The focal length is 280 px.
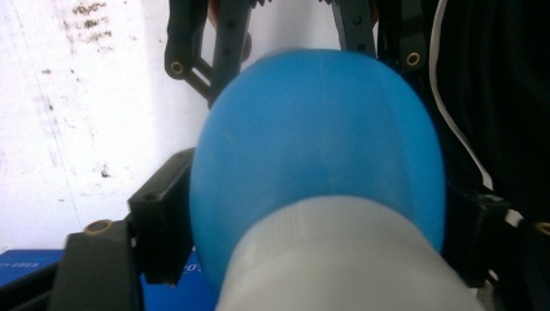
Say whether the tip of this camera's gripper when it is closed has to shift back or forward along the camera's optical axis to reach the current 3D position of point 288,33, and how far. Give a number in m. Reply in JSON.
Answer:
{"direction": "forward", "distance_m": 0.119}

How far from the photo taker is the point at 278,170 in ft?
0.241

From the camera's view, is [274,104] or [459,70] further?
[459,70]

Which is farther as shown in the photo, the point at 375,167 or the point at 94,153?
the point at 94,153

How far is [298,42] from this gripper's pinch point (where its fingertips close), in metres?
0.159

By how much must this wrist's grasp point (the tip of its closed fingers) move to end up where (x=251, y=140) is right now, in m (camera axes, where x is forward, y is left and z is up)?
(-0.038, 0.016, 0.012)

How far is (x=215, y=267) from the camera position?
79mm

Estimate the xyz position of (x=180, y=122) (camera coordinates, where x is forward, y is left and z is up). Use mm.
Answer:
(257, 86, 31)

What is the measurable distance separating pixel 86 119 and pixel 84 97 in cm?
2.0

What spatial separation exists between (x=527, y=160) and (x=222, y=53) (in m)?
0.354

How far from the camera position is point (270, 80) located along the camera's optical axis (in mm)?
78

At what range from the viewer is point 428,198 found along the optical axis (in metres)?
0.076

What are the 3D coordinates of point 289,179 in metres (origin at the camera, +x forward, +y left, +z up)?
(0.073, -0.004, -0.006)

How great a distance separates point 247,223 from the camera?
0.074m

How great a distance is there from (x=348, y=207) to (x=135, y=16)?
9.81 inches

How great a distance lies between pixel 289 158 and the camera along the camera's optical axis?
0.073 meters

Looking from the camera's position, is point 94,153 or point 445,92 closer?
point 94,153

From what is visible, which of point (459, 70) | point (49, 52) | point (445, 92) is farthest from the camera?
point (445, 92)

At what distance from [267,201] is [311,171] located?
0.014m

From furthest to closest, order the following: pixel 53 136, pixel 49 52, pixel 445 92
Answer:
1. pixel 445 92
2. pixel 53 136
3. pixel 49 52

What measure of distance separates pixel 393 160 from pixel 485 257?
43 millimetres

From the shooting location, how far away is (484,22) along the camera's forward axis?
27.1 cm

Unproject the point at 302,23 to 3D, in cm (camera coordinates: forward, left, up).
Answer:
(23.0, -2.3, 10.8)

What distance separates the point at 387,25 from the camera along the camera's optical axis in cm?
11.2

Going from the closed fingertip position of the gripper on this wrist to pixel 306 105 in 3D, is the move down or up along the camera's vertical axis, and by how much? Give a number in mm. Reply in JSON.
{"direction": "up", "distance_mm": 21}

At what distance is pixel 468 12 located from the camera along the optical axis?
0.277 m

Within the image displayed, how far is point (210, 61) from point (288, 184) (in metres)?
0.198
